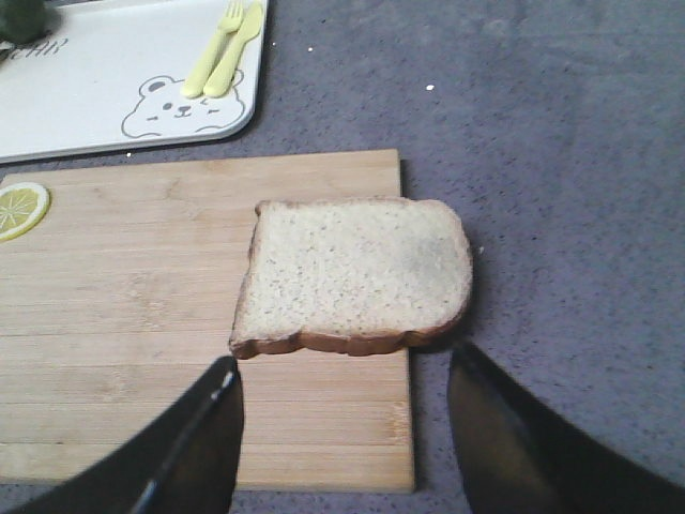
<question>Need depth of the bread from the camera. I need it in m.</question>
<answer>0.316</answer>
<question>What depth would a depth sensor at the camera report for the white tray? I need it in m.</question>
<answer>0.528</answer>
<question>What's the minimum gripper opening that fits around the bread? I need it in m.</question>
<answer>0.136</answer>
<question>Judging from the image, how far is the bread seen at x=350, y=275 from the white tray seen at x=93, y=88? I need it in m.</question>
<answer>0.372</answer>
